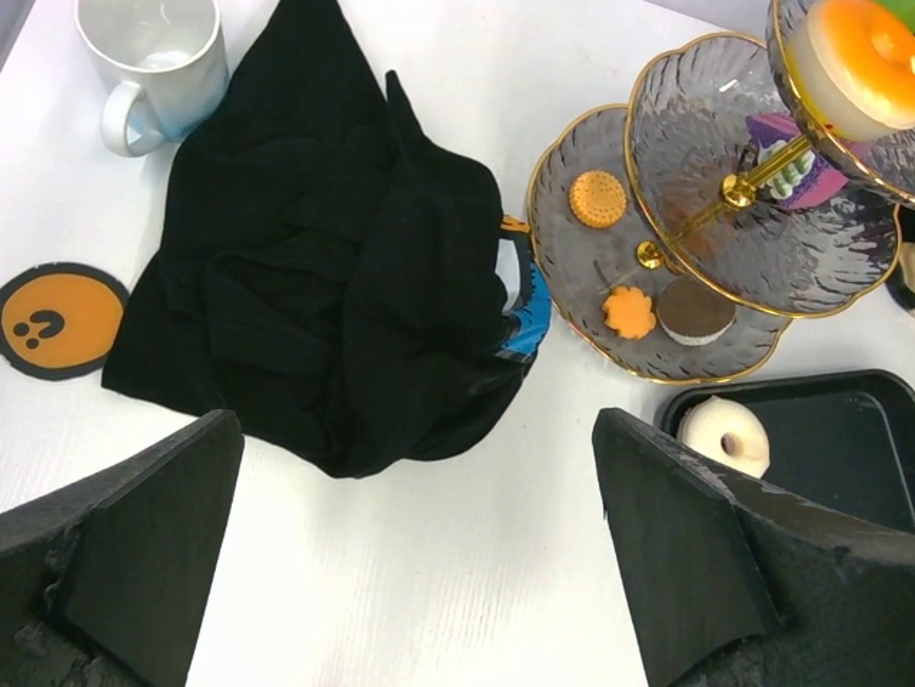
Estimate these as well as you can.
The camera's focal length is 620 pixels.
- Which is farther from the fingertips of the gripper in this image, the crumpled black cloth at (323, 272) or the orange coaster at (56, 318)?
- the orange coaster
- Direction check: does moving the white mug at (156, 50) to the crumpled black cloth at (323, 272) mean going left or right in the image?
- right
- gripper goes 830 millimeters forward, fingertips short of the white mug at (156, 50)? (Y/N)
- N
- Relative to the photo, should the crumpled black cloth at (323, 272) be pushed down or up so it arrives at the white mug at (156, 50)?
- up
